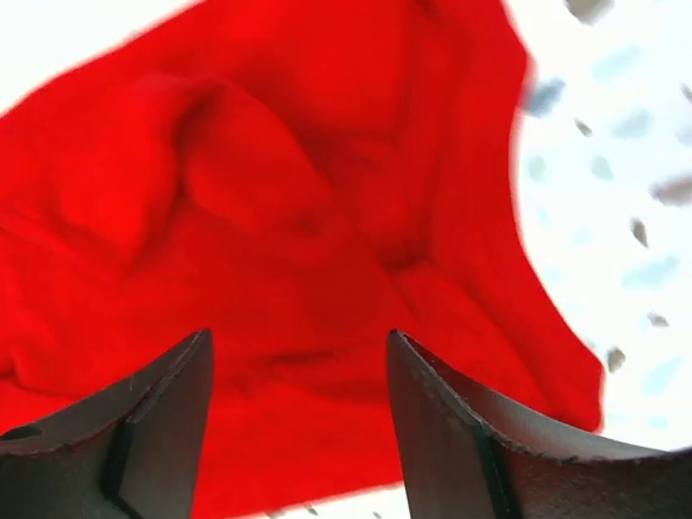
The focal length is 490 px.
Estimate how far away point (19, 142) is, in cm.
20.3
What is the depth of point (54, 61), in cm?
20.4
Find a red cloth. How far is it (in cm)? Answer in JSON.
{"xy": [277, 171], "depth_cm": 19.1}
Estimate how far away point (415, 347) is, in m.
0.127
